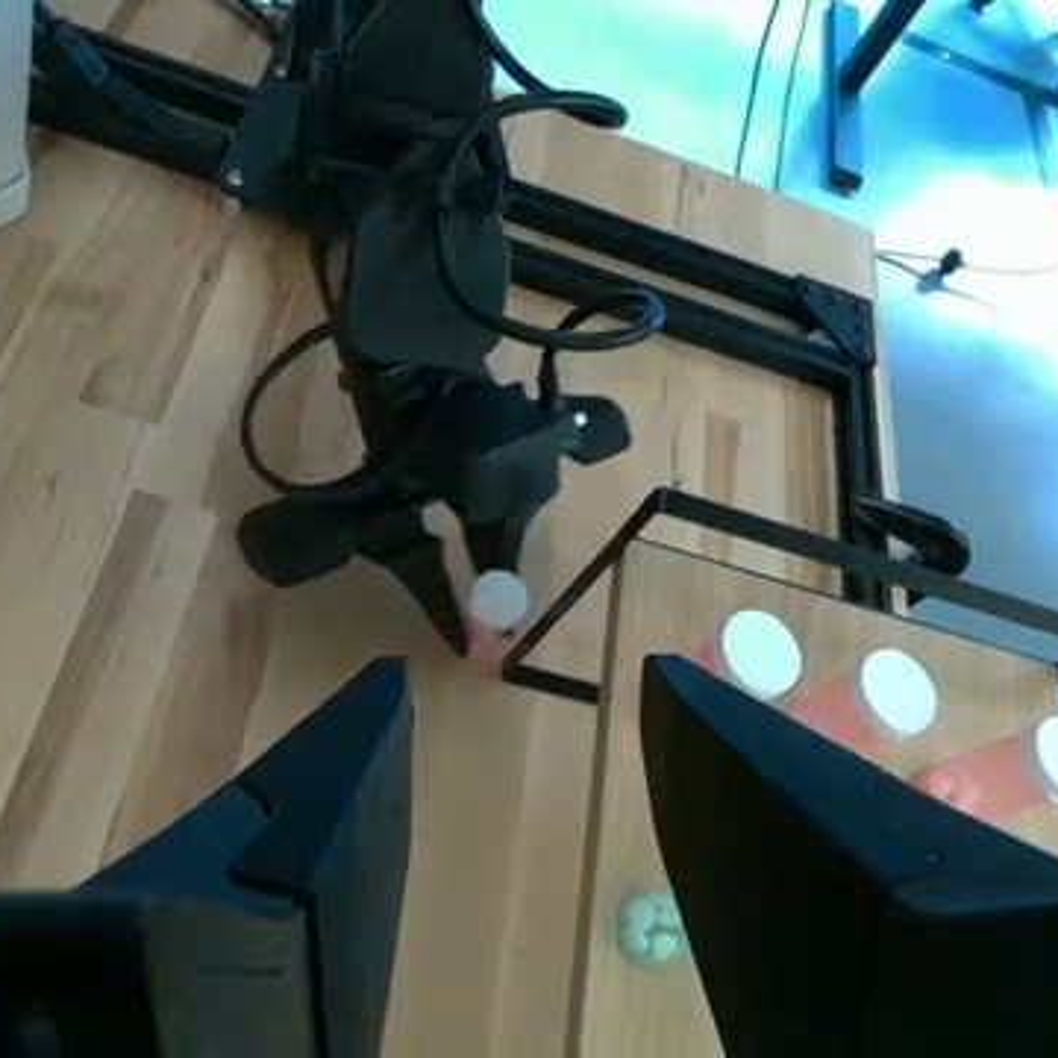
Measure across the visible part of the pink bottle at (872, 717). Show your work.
Physical size ~ 2.4 cm
Edges: (847, 673), (887, 742)
Size in the image = sqrt((887 - 847)**2 + (742 - 673)**2) = 80 px
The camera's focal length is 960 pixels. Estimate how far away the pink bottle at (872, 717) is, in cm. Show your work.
Depth = focal length * physical size / size in the image = 960 * 2.4 / 80 = 28.8 cm
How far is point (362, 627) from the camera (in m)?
0.482
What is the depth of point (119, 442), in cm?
49.1
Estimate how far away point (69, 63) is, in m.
0.535
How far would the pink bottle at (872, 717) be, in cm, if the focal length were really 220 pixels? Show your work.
Depth = focal length * physical size / size in the image = 220 * 2.4 / 80 = 6.6 cm
